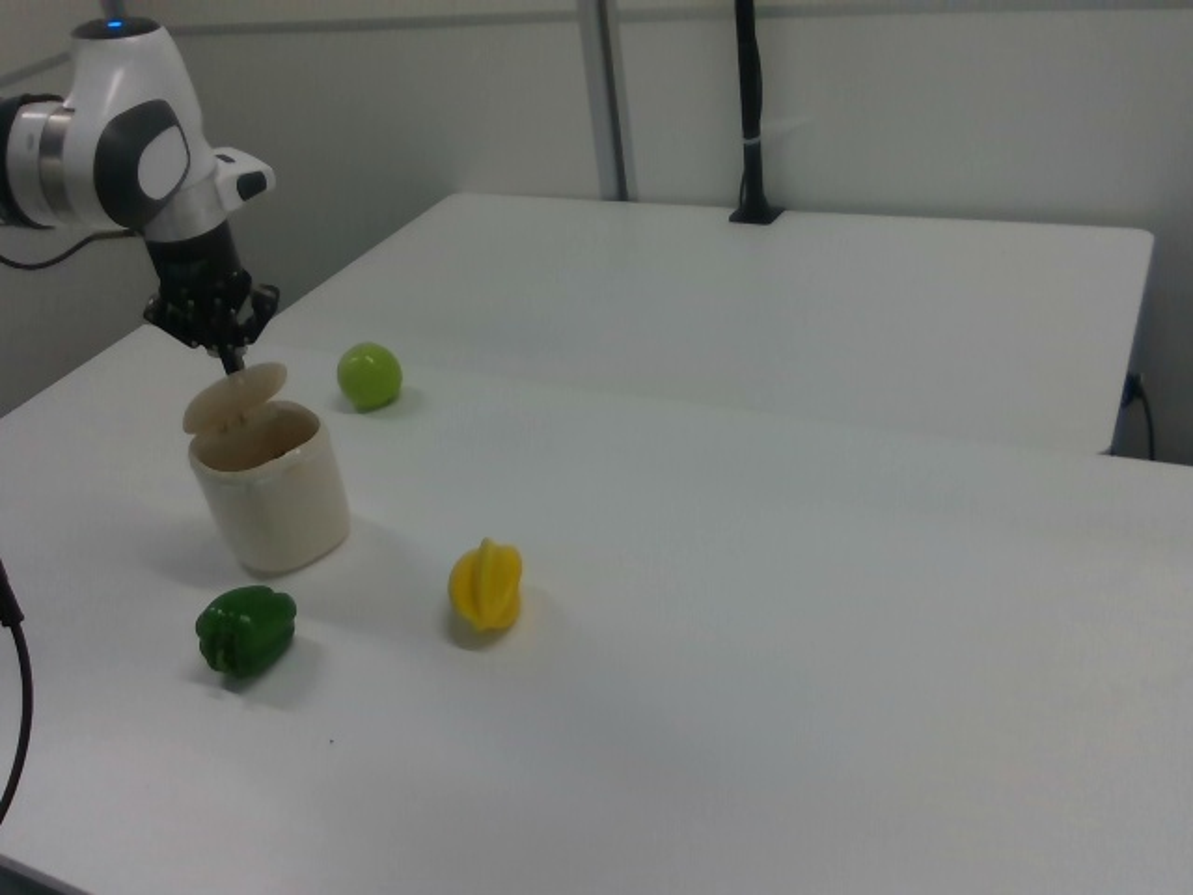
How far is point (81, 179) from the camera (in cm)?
85.2
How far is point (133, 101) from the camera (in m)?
0.883
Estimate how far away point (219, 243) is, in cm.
102.8
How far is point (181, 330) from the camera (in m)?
1.100
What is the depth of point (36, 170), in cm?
85.6
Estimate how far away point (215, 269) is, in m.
1.036
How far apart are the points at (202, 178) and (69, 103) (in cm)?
13.3
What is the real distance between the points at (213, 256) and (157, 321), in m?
0.110
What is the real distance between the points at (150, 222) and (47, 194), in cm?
12.4
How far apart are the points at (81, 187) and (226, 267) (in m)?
0.199
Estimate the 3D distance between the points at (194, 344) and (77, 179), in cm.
27.6
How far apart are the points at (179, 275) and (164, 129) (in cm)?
17.0
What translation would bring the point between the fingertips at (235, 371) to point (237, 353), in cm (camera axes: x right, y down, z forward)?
1.0, -1.7, -2.5
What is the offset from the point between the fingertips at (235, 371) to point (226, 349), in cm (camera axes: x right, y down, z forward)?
0.0, -2.0, -2.9
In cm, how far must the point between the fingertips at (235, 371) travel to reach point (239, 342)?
4.6
